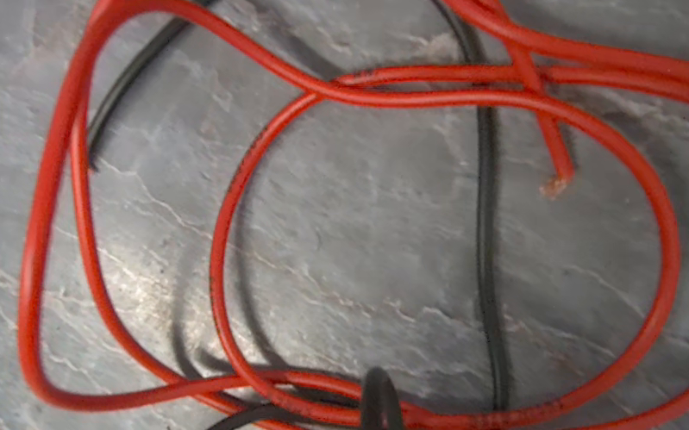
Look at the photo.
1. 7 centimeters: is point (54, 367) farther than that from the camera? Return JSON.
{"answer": true}
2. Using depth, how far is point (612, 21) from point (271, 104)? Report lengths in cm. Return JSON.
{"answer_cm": 7.1}
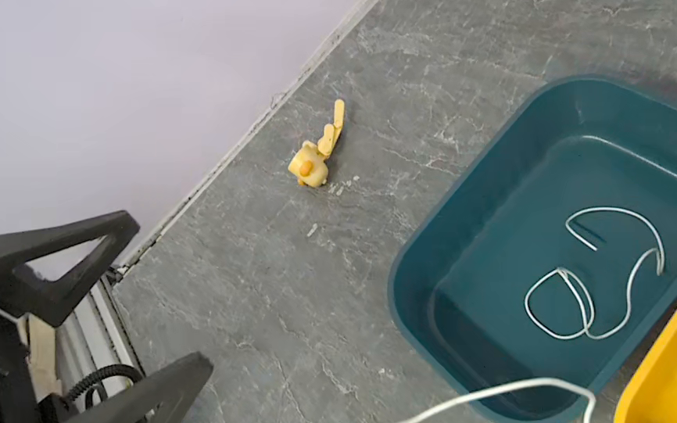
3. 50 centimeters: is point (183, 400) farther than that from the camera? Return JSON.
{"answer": false}
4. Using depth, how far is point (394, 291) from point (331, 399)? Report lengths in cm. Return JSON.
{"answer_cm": 12.1}
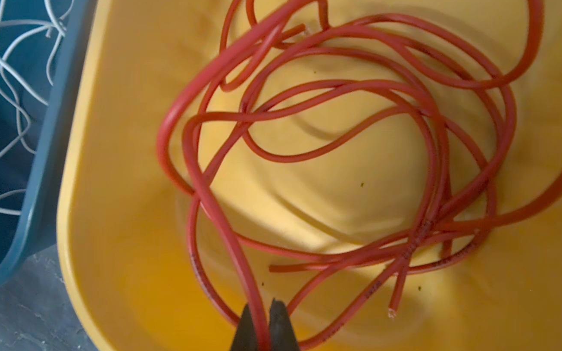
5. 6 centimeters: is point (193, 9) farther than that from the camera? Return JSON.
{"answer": true}
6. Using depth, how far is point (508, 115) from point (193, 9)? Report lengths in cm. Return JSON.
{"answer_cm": 13.6}
